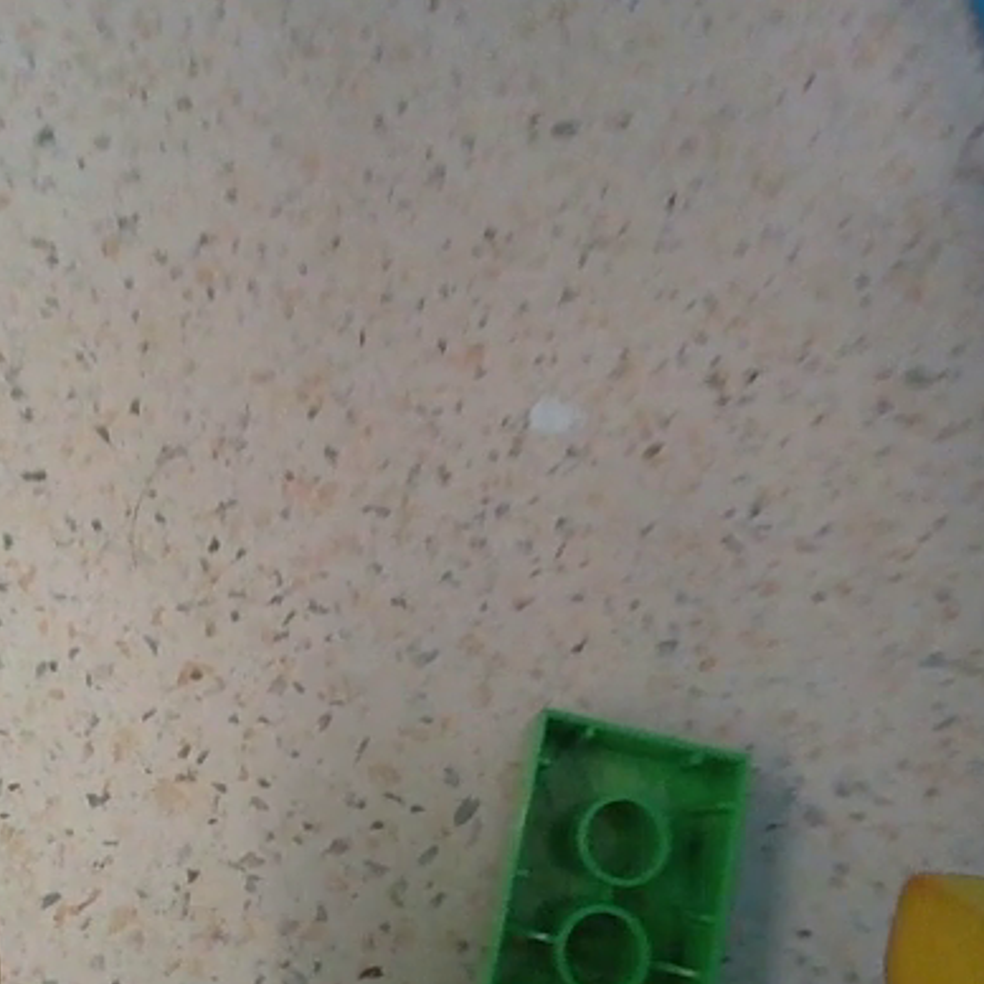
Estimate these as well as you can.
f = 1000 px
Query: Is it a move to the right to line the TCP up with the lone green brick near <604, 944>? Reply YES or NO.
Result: YES.
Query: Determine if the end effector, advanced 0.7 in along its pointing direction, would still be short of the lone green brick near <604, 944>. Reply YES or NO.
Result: YES.
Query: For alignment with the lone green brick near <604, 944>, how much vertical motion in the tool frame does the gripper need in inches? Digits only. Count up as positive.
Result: -1.7
